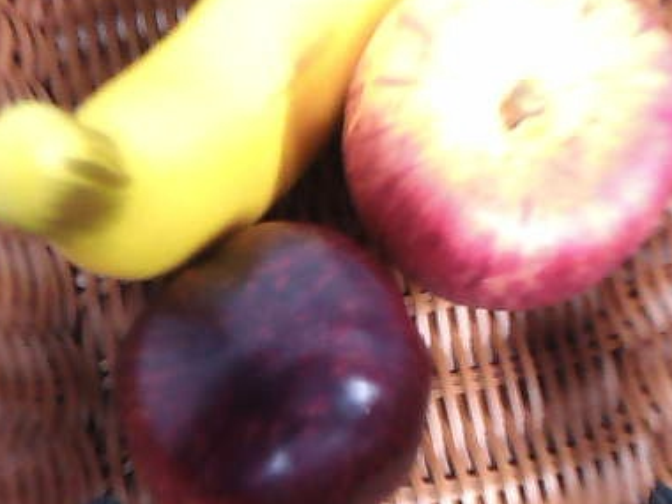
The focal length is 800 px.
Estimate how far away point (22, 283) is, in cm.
17.7
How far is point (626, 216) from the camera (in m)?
0.147
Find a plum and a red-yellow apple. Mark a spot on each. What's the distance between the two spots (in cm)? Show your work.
Plum: at (273, 382), depth: about 13.2 cm
Red-yellow apple: at (517, 115), depth: about 14.8 cm
Difference in the image plane: about 6.4 cm
Depth difference = 14.8 - 13.2 = 1.6 cm
Total distance = sqrt(difference in the image plane^2 + depth difference^2) = sqrt(6.4^2 + 1.6^2) = 6.6 cm
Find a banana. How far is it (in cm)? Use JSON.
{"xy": [207, 98], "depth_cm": 14.9}
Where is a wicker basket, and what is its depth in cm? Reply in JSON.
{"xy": [570, 481], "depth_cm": 19.7}
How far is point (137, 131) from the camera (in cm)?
13.5
